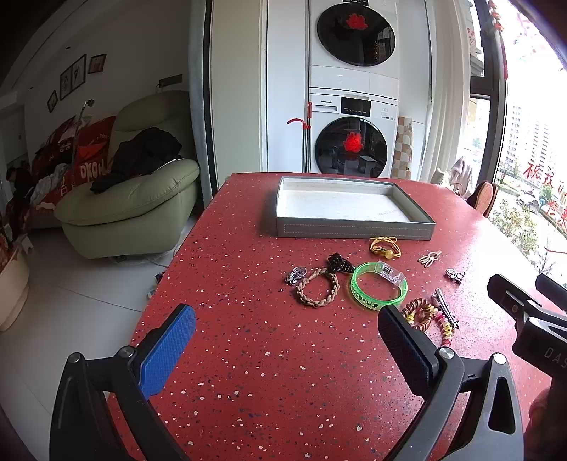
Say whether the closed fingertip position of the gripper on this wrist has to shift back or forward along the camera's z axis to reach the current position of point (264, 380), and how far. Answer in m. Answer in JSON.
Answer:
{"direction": "forward", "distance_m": 0.039}

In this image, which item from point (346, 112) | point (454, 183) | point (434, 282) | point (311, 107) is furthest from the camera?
point (346, 112)

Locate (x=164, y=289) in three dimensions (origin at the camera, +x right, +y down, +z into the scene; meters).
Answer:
(-0.162, 0.063, 0.256)

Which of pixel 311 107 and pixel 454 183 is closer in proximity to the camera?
pixel 454 183

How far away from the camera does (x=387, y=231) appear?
0.340 m

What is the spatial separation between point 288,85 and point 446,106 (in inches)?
39.21

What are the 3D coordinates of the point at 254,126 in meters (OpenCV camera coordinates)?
(-0.157, -0.590, 0.993)

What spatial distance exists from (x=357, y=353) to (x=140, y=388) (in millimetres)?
193

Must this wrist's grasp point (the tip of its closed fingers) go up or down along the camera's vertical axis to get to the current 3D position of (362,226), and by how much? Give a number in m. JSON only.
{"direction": "up", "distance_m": 0.061}

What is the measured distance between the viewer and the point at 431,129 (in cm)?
103.7

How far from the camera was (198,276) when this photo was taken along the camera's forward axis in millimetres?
282

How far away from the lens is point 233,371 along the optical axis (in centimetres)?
17.6

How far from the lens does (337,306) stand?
0.239m

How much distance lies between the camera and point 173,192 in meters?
0.863

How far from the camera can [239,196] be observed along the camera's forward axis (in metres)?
0.503

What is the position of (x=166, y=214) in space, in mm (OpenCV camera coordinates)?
(-563, -136, 912)

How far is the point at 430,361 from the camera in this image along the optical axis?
0.059 meters

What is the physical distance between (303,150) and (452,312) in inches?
43.92

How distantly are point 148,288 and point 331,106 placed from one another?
1473 mm

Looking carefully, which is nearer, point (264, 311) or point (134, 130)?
point (264, 311)

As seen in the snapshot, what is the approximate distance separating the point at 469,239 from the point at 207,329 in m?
0.516

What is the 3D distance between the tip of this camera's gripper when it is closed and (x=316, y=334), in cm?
10.4

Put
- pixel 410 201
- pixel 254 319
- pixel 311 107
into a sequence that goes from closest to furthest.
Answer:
pixel 254 319 < pixel 410 201 < pixel 311 107

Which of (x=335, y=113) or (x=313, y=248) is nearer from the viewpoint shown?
(x=313, y=248)

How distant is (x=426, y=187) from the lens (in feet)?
2.001

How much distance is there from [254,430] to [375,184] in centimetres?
54.2

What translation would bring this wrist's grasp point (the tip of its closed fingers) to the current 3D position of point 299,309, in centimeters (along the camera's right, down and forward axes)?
(1.5, 4.0, 10.7)
